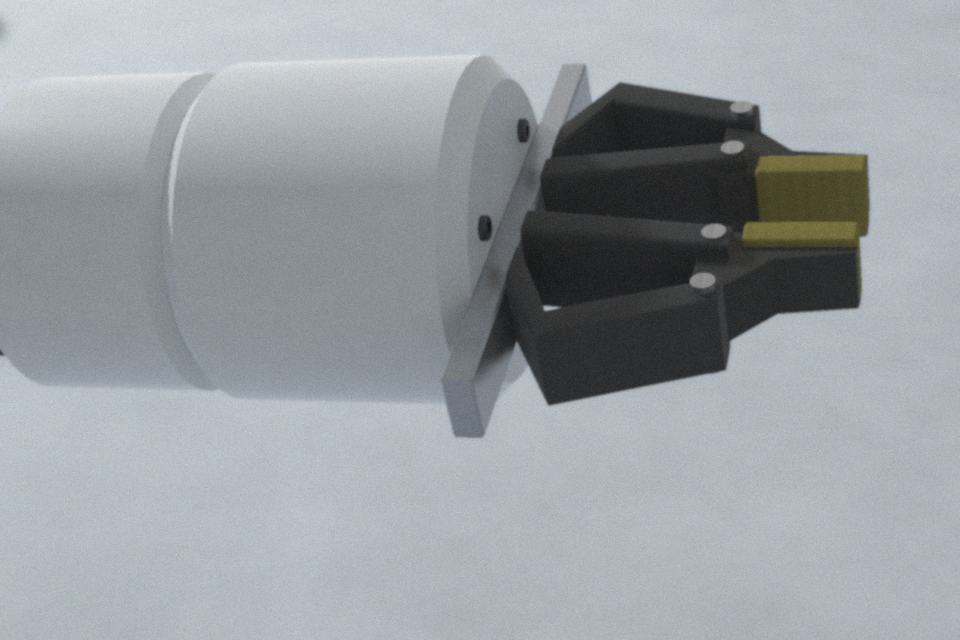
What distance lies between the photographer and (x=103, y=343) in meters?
0.345

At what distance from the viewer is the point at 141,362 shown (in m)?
0.348

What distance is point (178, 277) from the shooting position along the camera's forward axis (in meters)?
0.330

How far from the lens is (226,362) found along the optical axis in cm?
33.9

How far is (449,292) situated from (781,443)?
0.275 m

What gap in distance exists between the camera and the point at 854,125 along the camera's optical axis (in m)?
0.760

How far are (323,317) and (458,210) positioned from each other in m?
0.033

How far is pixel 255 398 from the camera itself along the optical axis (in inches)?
13.98

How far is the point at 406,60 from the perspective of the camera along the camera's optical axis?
340 millimetres

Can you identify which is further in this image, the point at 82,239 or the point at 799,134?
the point at 799,134

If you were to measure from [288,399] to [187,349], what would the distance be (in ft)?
0.076

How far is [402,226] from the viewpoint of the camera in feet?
1.034

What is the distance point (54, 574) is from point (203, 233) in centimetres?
21.5

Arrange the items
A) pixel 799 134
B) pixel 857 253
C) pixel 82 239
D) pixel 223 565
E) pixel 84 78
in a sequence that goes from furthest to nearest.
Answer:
pixel 799 134 → pixel 223 565 → pixel 84 78 → pixel 82 239 → pixel 857 253

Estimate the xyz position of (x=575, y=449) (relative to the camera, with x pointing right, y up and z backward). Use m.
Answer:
(0.031, -0.042, -0.562)

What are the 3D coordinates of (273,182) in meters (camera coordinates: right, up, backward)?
(-0.039, 0.026, -0.323)

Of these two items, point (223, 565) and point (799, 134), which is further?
point (799, 134)

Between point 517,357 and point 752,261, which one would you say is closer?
point 752,261

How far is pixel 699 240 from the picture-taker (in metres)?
0.316

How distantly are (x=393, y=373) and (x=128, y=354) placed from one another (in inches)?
2.21

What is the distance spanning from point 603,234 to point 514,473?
237 mm

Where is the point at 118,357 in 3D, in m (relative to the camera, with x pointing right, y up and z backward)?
(-0.073, -0.008, -0.348)

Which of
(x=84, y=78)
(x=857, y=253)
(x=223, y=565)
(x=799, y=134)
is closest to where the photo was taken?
(x=857, y=253)
